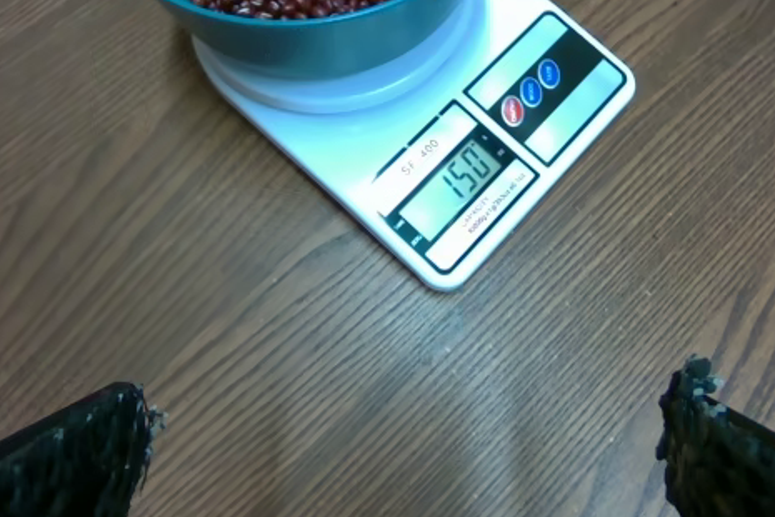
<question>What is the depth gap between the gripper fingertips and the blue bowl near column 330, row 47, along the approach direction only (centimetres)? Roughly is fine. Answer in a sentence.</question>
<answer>Projected onto the approach axis, the distance from the fingertips to the blue bowl near column 330, row 47 comes to 14 centimetres.</answer>
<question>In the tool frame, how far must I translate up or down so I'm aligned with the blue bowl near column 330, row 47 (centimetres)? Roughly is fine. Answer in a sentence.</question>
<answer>The TCP, moving up or down in the gripper's own frame to center on the blue bowl near column 330, row 47, needs to go 4 centimetres up.</answer>
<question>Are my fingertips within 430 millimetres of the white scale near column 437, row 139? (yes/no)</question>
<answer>Yes</answer>
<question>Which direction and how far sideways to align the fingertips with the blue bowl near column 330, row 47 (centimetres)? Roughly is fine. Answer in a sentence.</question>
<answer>The sideways correction needed to align the end effector with the blue bowl near column 330, row 47 is 3 centimetres left.</answer>
